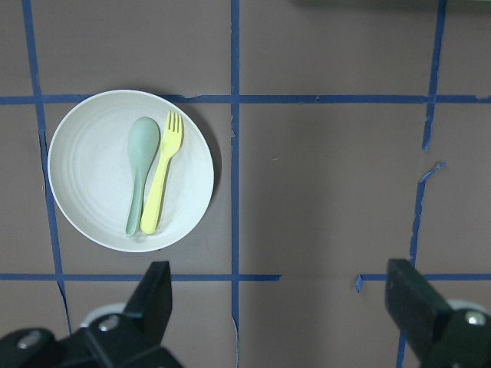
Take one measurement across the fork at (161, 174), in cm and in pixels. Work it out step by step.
Physical size ≈ 15.5 cm
Edge pixels: (146, 234), (178, 114)
Size in the image = √((178 − 146)² + (234 − 114)²) = 124 px
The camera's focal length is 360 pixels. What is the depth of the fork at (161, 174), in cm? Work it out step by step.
Distance = focal length × physical size ÷ size in the image = 360 × 15.5 ÷ 124 = 45.0 cm
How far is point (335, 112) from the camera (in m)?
0.436
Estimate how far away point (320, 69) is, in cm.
42.4
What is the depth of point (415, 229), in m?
0.472
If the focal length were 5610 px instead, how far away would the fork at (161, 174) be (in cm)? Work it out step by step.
Distance = focal length × physical size ÷ size in the image = 5610 × 15.5 ÷ 124 = 701.2 cm
